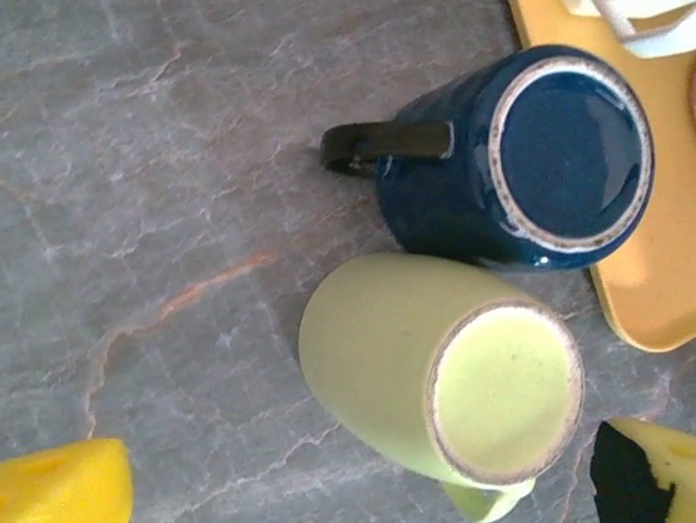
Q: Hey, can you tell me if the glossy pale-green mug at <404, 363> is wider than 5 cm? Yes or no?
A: yes
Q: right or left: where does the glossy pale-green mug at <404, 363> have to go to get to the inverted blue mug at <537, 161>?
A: right
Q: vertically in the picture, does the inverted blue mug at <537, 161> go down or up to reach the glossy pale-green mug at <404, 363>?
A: down
